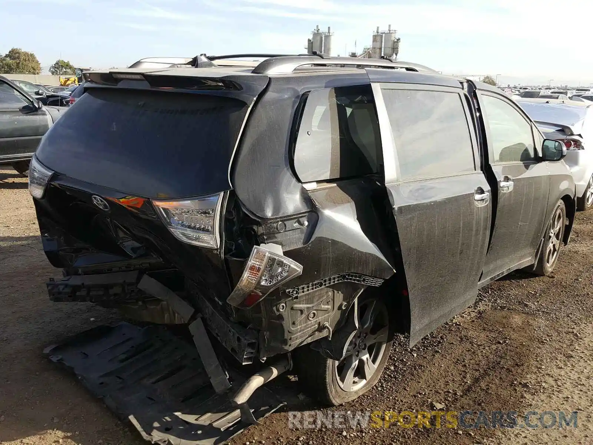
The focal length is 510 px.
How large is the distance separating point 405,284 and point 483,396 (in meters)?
1.05

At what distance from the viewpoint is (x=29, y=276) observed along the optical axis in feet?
16.0

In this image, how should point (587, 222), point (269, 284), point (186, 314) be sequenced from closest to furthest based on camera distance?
point (269, 284) < point (186, 314) < point (587, 222)

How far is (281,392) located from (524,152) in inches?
115

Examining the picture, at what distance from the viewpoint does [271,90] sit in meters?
2.49

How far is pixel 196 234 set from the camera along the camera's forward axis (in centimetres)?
228

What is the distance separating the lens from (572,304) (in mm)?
4855

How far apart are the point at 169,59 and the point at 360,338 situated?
7.54ft

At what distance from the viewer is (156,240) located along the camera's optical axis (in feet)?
8.02

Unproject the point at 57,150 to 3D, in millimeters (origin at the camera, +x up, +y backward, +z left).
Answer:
(422, -2994, 1399)

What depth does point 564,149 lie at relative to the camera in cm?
461

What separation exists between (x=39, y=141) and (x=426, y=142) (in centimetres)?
785

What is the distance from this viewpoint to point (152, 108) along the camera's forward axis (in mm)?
2697

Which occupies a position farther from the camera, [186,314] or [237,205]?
[186,314]

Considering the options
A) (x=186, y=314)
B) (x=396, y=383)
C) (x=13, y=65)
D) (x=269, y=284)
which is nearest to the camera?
(x=269, y=284)

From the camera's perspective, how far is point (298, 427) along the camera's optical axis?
116 inches

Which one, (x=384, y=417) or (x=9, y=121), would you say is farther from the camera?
(x=9, y=121)

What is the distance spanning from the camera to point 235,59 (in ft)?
13.4

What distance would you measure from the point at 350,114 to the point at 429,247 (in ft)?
3.01

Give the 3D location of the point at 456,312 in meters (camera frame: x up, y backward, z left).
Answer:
(-0.61, -3.48, -1.09)

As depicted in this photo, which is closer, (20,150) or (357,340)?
(357,340)

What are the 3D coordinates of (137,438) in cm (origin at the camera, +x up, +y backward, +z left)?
(-117, -276, 86)

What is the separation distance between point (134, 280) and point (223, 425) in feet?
3.07
